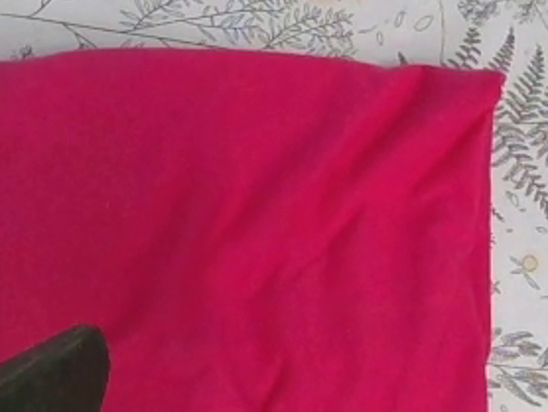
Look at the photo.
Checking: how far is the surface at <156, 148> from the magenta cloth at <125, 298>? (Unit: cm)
6.1cm
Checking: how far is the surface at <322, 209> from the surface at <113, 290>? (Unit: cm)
9.5cm
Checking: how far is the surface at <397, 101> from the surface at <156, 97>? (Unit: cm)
10.7cm
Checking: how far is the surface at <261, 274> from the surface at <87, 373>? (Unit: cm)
18.8cm
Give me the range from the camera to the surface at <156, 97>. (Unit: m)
0.322m
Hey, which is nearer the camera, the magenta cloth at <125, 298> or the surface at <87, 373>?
The surface at <87, 373>
